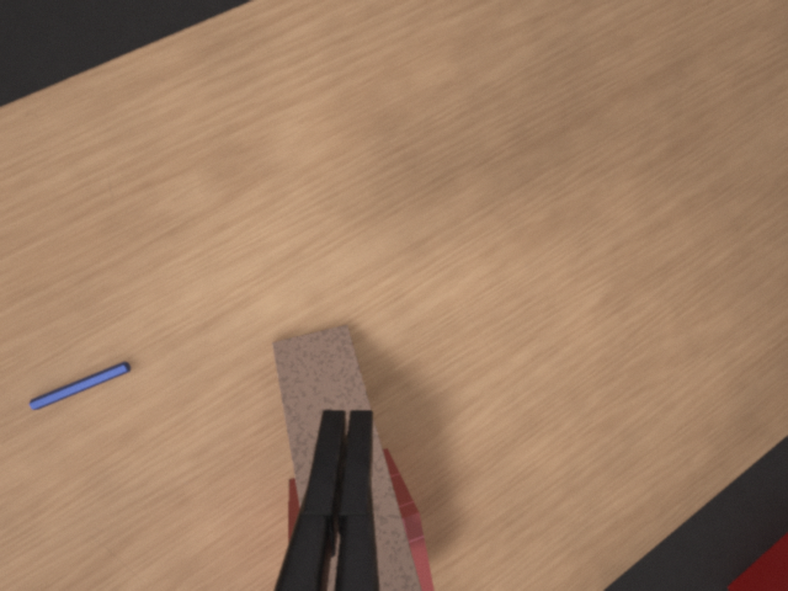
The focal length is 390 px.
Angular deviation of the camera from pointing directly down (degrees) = 16 degrees
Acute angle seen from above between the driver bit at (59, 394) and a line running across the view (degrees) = 21 degrees
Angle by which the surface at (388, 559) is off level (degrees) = 38 degrees
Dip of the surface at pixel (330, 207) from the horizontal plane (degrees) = 0 degrees
